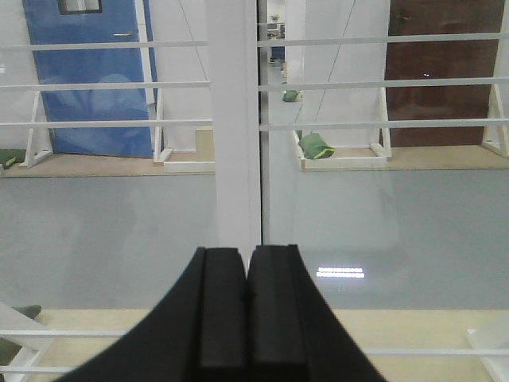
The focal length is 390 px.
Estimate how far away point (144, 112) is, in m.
0.68
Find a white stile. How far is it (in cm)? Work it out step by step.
Pixel: (232, 119)
Edge pixels: (213, 130), (258, 129)
Size in pixels = √((258 − 213)² + (130 − 129)²) = 45 px
True size ≈ 7.4 cm
Distance from the camera = focal length × true size / size in pixels = 390 × 7.4 / 45 = 64.1 cm
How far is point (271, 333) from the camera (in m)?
0.08
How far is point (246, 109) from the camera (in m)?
0.64
